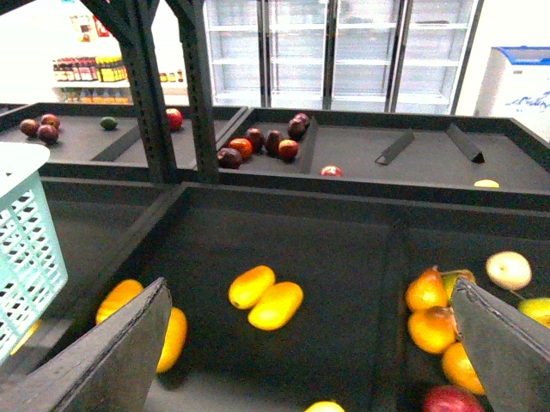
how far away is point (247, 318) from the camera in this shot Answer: Around 25.2 in.
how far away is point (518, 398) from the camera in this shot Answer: Around 3.0 in.
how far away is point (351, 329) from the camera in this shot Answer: Around 24.3 in.
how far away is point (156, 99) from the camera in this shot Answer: Around 33.7 in.
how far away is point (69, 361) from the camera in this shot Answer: Around 2.6 in.
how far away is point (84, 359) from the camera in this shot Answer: Around 2.6 in.
